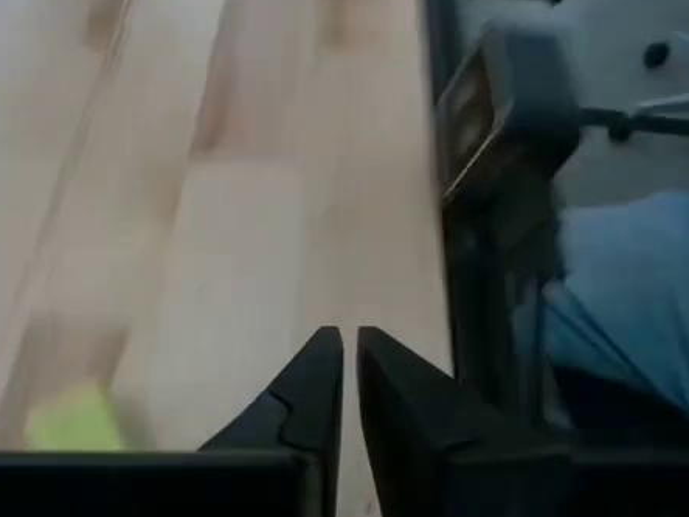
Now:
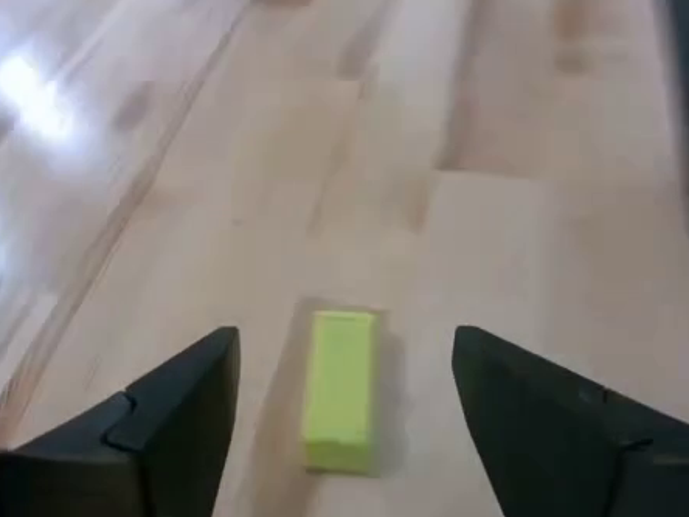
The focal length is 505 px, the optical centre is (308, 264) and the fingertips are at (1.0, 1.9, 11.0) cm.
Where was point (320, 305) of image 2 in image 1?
[52, 330]
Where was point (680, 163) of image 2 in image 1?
[428, 146]
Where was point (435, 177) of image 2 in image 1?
[190, 164]
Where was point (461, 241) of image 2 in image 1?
[215, 238]
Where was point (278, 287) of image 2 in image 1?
[1, 307]
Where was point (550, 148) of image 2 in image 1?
[309, 130]
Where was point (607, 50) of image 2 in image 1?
[367, 24]
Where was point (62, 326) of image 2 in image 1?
out of view
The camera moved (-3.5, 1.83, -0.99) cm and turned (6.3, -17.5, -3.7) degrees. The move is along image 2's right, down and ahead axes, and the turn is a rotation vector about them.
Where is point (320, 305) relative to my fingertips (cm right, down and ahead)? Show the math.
Match in image 1: (52, 330)
Lens distortion: small
With the camera's turn undone = (52, 330) rotated by (-6.3, 17.5, 3.7) degrees = (217, 368)
Disparity in x = 217 - 320 = -103 px
Pixels from centre = 217 - 308 = -91 px
Depth = (focal length * move right - pixels from centre * move ahead) / disparity = (505 * (-3.5) - (-91) * (-0.99)) / (-103) = (-1767.5 - 90.09) / (-103) = -1857.59 / (-103) = 18.0 cm
Right of the camera = (x - centre x) * depth / focal length = (320 - 308) * 18.0 / 505 = 0.4 cm
Down from the camera = (y - centre y) * depth / focal length = (305 - 264) * 18.0 / 505 = 1.5 cm
Offset = (right, down, depth) - fingertips = (0.4, 1.5, 18.0) - (1.0, 1.9, 11.0) = (-0.6, -0.4, 7.0) cm
If I closed now, would that point be between the fingertips? no
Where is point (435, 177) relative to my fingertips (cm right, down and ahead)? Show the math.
Match in image 1: (190, 164)
Lens distortion: small
With the camera's turn undone = (190, 164) rotated by (-6.3, 17.5, 3.7) degrees = (352, 220)
Disparity in x = 352 - 435 = -83 px
Pixels from centre = 352 - 308 = 44 px
Depth = (focal length * move right - pixels from centre * move ahead) / disparity = (505 * (-3.5) - 44 * (-0.99)) / (-83) = (-1767.5 - (-43.56)) / (-83) = -1723.94 / (-83) = 20.8 cm
Right of the camera = (x - centre x) * depth / focal length = (435 - 308) * 20.8 / 505 = 5.2 cm
Down from the camera = (y - centre y) * depth / focal length = (177 - 264) * 20.8 / 505 = -3.6 cm
Offset = (right, down, depth) - fingertips = (5.2, -3.6, 20.8) - (1.0, 1.9, 11.0) = (4.2, -5.5, 9.8) cm
If I closed now, would that point be between the fingertips? no
